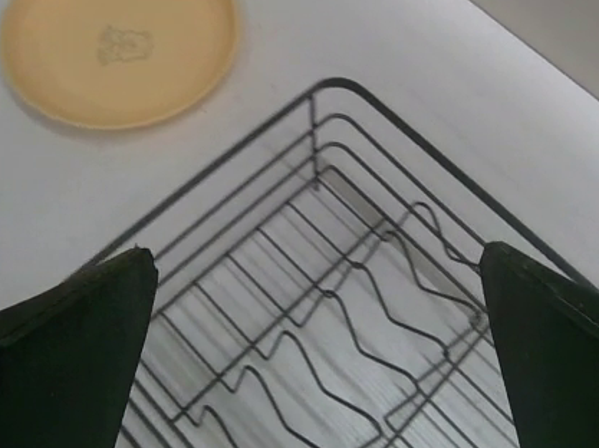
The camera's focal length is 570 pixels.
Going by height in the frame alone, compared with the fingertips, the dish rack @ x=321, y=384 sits lower.
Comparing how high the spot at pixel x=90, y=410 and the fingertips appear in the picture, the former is lower.
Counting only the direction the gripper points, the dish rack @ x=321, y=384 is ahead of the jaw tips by 6.8 centimeters.
